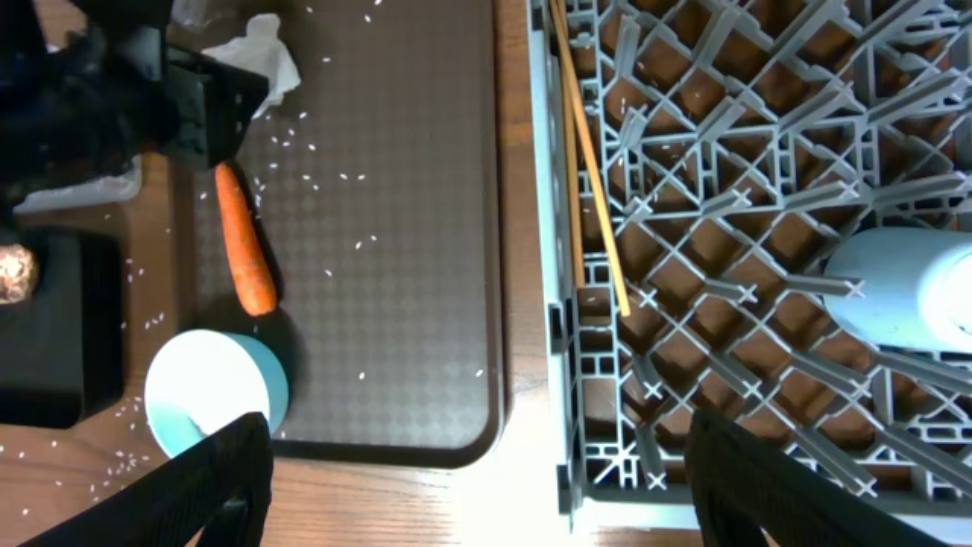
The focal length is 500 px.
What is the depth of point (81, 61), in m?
0.284
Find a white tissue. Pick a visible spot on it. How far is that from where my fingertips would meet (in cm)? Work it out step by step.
Where the fingertips would meet: pixel (480, 452), depth ≈ 9.5 cm
White tissue: pixel (258, 53), depth ≈ 41.0 cm
Ahead = object depth - fingertip depth = 41.0 - 9.5 = 31.5 cm
Right of the fingertips ≈ -18.6 cm
Down from the fingertips ≈ -21.7 cm
Total distance = √(ahead² + right² + down²) = √(31.5² + (-18.6)² + (-21.7)²) = 42.5 cm
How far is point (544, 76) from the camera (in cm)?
28.4
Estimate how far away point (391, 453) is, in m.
0.412
